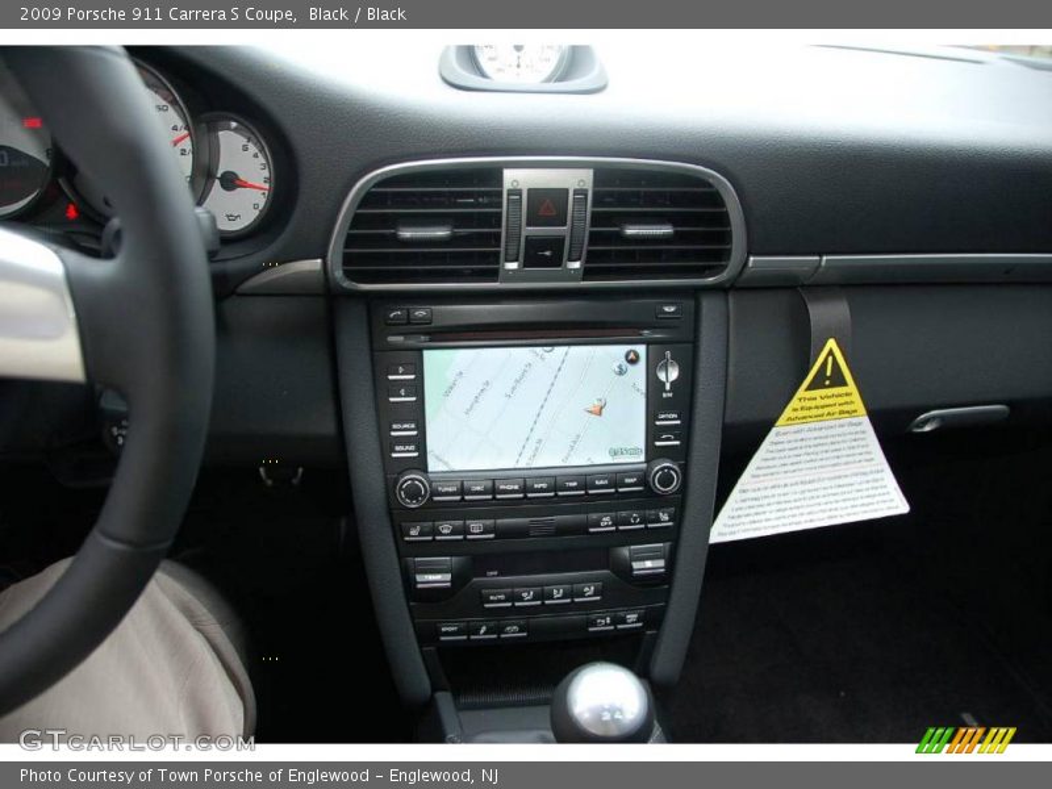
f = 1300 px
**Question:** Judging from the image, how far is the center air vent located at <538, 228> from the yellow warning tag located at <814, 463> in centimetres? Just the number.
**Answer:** 25.4

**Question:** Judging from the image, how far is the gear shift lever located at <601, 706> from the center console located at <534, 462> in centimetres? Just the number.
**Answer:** 17.7

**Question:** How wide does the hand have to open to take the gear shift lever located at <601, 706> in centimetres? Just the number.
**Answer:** 5.5

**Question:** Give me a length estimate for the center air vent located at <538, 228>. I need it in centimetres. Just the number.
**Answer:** 24.0

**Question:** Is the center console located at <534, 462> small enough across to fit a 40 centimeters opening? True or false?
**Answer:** true

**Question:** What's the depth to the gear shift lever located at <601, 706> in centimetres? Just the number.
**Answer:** 69.8

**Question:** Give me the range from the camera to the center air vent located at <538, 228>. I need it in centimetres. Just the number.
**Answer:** 75.8

